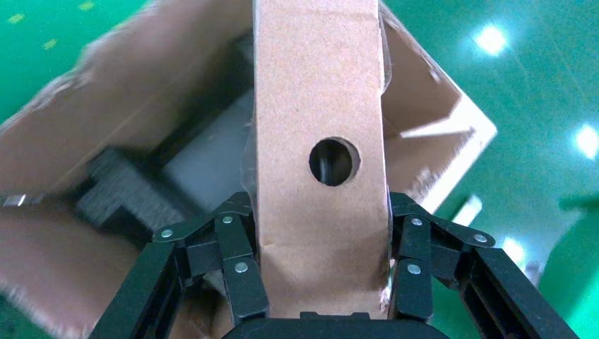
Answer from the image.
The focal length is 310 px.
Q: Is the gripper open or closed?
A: Closed around an object
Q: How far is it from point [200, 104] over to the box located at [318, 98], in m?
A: 0.398 m
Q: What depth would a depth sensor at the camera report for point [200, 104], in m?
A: 0.471 m
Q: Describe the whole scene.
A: A black gripper holds a brown cardboard package with a round hole in it. Behind it is an open cardboard box with dark items inside, resting on a shiny green surface.
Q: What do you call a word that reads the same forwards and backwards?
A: A palindrome
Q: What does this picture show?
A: It shows a black gripper holding a brown cardboard package in front of an open cardboard box on a green surface.
